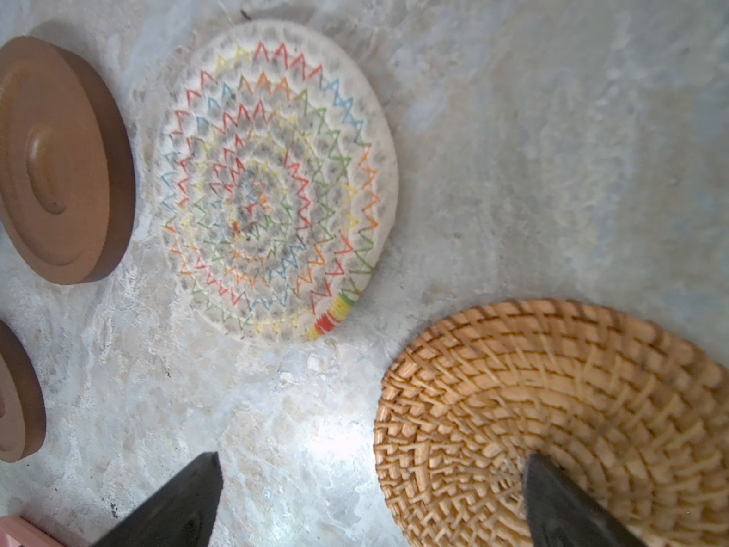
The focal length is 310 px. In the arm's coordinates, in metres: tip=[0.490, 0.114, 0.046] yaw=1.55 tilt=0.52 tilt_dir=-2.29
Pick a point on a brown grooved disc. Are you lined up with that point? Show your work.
Brown grooved disc: pixel (569, 380)
Spot straight below the gripper: (383, 434)
Gap right in the image ≈ 0.055 m
Gap up in the image ≈ 0.029 m
Image right, in the arm's axes = (cos(yaw), sin(yaw)) = (cos(1.55), sin(1.55)) = (0.021, 1.000)
Image up, in the arm's axes = (-sin(yaw), cos(yaw)) = (-1.000, 0.021)
Move = gap right × image right + gap up × image up = 0.055 × (0.021, 1.000) + 0.029 × (-1.000, 0.021) = (-0.028, 0.056) m
Target = tip + move = (0.490, 0.114) + (-0.028, 0.056) = (0.462, 0.170) m
Distance to move = √((-0.028)² + 0.056²) = 0.063 m
Lined up (within 0.02 m)? 0.063 ≥ 0.02, so no
